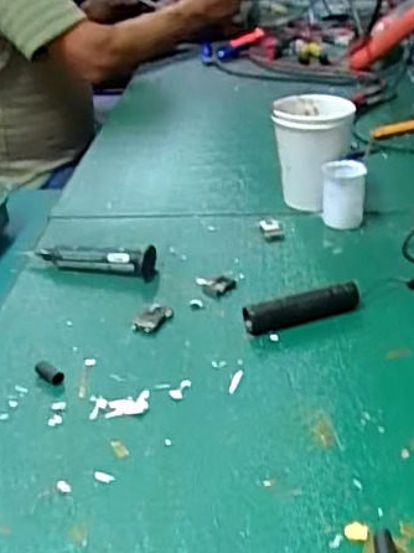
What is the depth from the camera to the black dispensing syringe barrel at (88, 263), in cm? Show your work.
Opposite edges: (35, 254), (156, 251)
Real span across the line of sight ≈ 9.6 cm
Span in the image = √((156 - 35)² + (254 - 251)²) = 121 px
Focal length ≈ 710 px
Distance from the camera = focal length · real span / span in the image = 710 · 9.6 / 121 = 56.3 cm
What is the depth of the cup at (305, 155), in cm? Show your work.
Opposite edges: (313, 93), (313, 212)
Real span across the line of sight ≈ 11.2 cm
Span in the image = 212 - 93 = 119 px
Distance from the camera = focal length · real span / span in the image = 710 · 11.2 / 119 = 66.8 cm
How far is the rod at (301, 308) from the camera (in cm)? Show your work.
Opposite edges: (244, 322), (359, 294)
Real span across the line of sight ≈ 8.5 cm
Span in the image = √((359 - 244)² + (322 - 294)²) = 118 px
Distance from the camera = focal length · real span / span in the image = 710 · 8.5 / 118 = 51.1 cm
